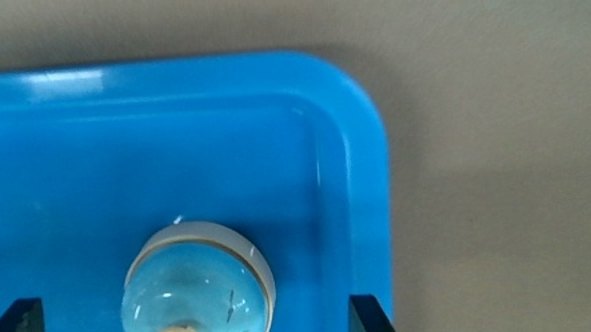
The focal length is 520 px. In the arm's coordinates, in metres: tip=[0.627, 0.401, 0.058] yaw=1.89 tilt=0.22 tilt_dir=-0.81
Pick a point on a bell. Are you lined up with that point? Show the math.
Bell: at (198, 300)
Spot straight below the gripper: (220, 250)
Error right in the image ≈ -0.005 m
Error up in the image ≈ -0.013 m
Image right, in the arm's axes = (cos(yaw), sin(yaw)) = (cos(1.89), sin(1.89)) = (-0.314, 0.949)
Image up, in the arm's axes = (-sin(yaw), cos(yaw)) = (-0.949, -0.314)
Move = error right × image right + error up × image up = -0.005 × (-0.314, 0.949) + (-0.013) × (-0.949, -0.314) = (0.014, -0.001) m
Goal = tip + move = (0.627, 0.401) + (0.014, -0.001) = (0.641, 0.400) m
Distance to move = √(0.014² + (-0.001)²) = 0.014 m
Lined up (within 0.02 m)? 0.014 < 0.02, so yes
